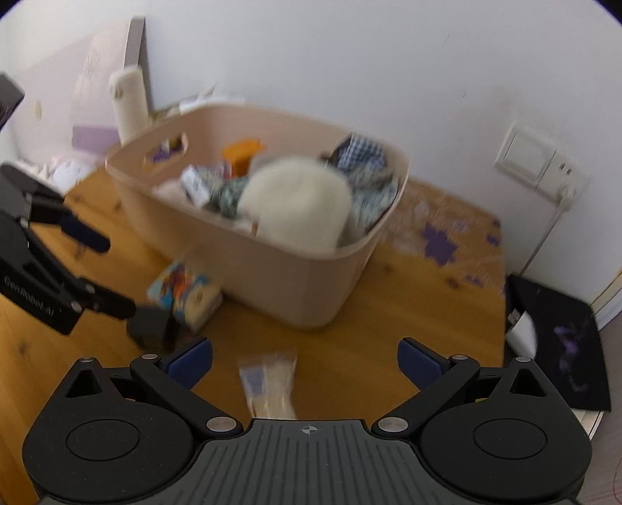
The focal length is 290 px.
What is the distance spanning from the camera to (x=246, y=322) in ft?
0.888

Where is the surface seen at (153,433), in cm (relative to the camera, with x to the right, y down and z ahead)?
(-3.3, 3.4, 5.0)

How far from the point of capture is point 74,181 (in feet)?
1.642

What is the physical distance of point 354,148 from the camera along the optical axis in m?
0.286

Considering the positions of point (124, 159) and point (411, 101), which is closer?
point (124, 159)

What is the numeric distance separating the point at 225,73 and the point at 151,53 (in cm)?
24.2

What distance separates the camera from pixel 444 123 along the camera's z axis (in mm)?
376

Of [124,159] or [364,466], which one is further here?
[124,159]

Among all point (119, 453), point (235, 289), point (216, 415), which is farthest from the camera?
point (235, 289)

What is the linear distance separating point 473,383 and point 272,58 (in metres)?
0.541

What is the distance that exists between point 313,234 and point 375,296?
0.148 metres

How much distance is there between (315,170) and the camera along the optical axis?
19.0 cm

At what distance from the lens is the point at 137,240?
0.326 meters

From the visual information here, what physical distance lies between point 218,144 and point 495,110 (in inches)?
16.46

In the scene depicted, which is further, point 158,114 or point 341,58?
point 158,114

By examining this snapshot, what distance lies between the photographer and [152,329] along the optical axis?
224 millimetres

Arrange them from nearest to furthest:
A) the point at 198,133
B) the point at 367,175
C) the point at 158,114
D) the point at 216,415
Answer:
the point at 216,415 → the point at 367,175 → the point at 198,133 → the point at 158,114

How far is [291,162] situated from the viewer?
0.644ft

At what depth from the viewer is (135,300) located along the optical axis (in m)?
0.272

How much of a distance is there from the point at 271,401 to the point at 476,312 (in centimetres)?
24.8

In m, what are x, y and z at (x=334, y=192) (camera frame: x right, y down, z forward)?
(0.017, -0.053, 0.183)

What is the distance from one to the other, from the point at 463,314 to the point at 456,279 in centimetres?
5.1

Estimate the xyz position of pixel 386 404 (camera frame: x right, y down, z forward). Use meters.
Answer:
(0.068, 0.114, 0.231)
